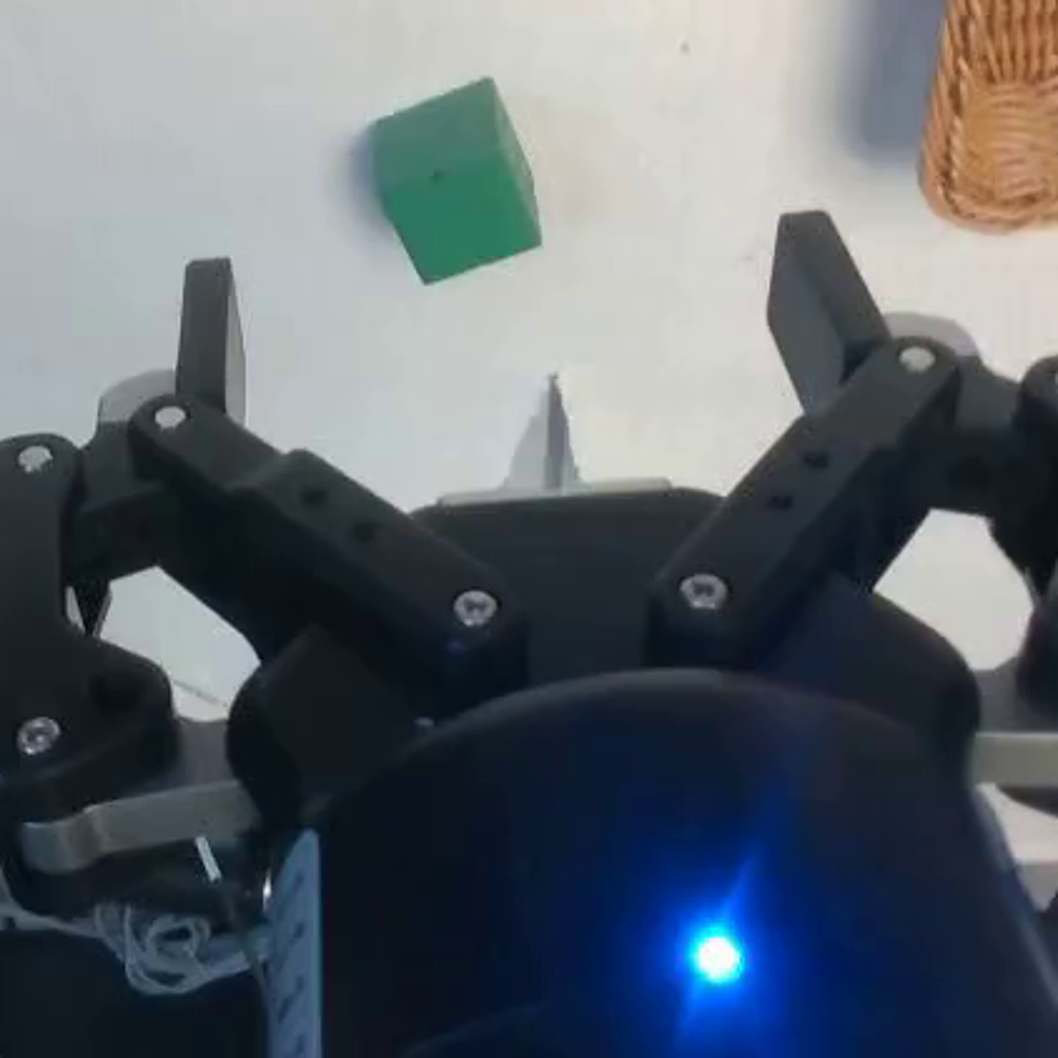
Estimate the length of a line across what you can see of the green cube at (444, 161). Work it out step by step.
Real span ≈ 6.9 cm
Opposite edges: (422, 100), (482, 265)
Span in the image = √((482 − 422)² + (265 − 100)²) = 176 px
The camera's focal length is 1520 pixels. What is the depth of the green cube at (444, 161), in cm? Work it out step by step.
Distance = focal length × real span / span in the image = 1520 × 6.9 / 176 = 59.6 cm
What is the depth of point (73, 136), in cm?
61.3
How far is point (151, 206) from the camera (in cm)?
63.7
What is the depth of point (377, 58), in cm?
58.6
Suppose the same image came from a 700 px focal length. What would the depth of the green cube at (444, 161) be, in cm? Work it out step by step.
Distance = focal length × real span / span in the image = 700 × 6.9 / 176 = 27.4 cm
